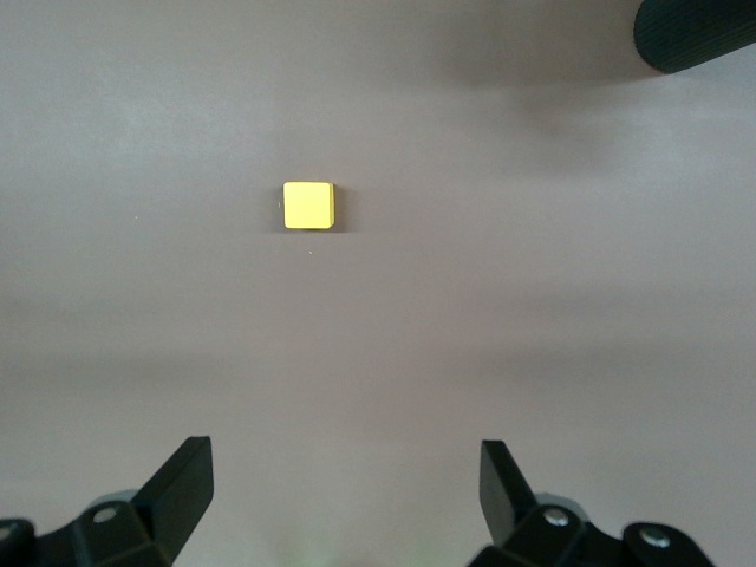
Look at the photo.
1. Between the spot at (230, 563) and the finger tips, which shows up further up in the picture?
the finger tips
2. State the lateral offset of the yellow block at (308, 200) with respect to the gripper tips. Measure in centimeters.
6.4 to the left
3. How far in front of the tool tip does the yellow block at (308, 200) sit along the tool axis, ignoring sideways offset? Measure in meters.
0.349
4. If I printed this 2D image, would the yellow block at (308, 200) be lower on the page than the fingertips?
no
